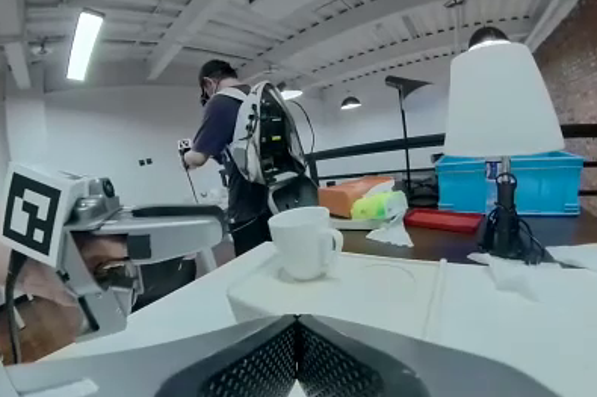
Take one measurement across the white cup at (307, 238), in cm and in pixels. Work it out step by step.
Actual span ≈ 9.4 cm
Opposite edges: (296, 208), (321, 274)
Apparent span = √((321 − 296)² + (274 − 208)²) = 71 px
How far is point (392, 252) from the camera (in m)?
0.455
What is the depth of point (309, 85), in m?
5.315
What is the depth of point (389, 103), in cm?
494.7
